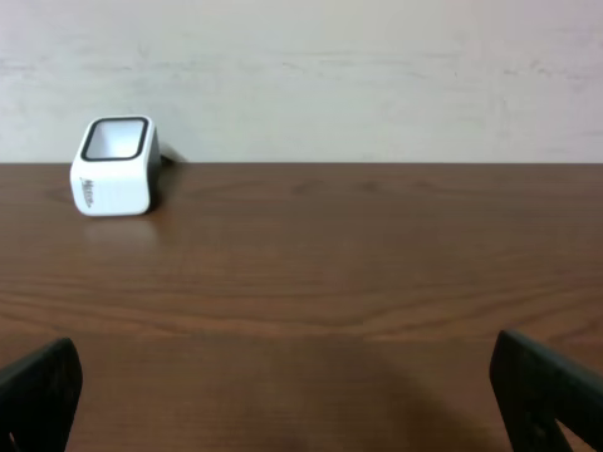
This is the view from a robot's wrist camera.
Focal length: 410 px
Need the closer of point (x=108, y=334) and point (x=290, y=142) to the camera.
point (x=108, y=334)

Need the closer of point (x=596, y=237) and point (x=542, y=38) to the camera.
point (x=596, y=237)

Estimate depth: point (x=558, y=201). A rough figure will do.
0.51 m

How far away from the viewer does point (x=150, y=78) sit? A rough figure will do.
0.55 m

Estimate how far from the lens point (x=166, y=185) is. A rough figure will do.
0.54 m

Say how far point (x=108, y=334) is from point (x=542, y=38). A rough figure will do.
0.60 m

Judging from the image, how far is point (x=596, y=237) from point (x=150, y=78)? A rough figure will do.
0.57 m

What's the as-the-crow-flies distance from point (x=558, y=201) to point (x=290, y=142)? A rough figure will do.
0.35 m

